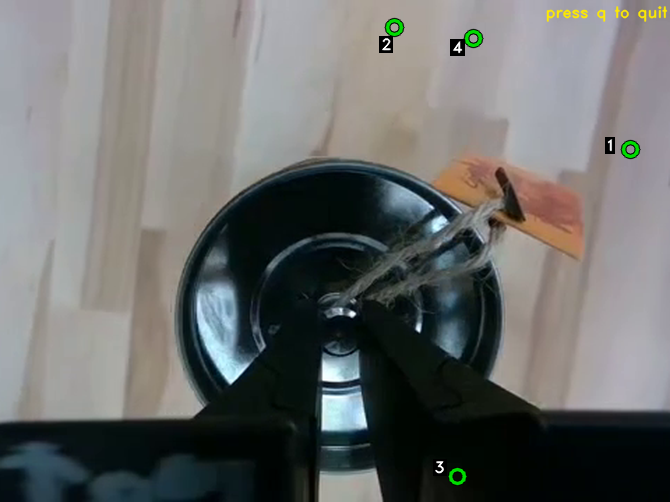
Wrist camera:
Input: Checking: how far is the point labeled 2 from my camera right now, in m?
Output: 0.220
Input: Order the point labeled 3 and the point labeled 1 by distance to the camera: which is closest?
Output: point labeled 3
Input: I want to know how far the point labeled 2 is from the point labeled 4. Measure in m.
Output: 0.039
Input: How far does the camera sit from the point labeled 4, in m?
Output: 0.223
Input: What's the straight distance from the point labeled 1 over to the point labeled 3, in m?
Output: 0.233
